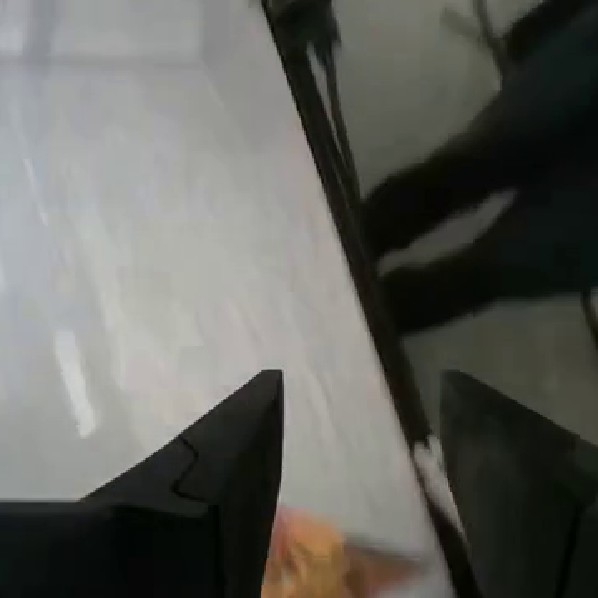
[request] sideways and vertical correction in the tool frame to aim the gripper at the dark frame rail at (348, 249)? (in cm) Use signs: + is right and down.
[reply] [0.9, 3.2]
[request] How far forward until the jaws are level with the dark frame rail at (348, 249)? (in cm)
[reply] 24.8
